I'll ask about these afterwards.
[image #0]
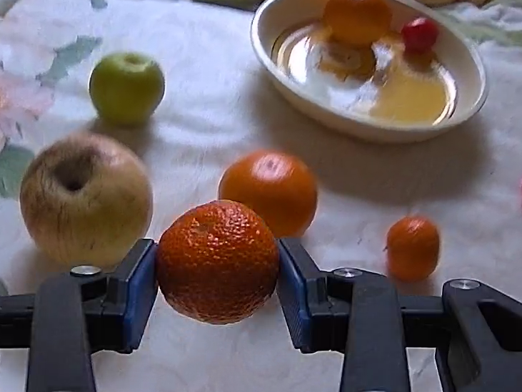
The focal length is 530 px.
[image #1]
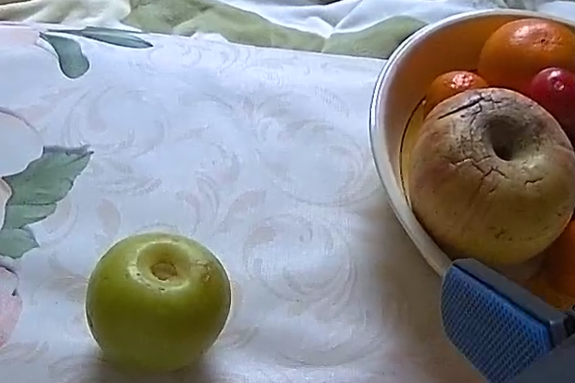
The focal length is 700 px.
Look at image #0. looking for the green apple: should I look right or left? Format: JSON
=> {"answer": "left"}
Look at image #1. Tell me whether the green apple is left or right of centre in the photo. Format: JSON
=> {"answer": "left"}
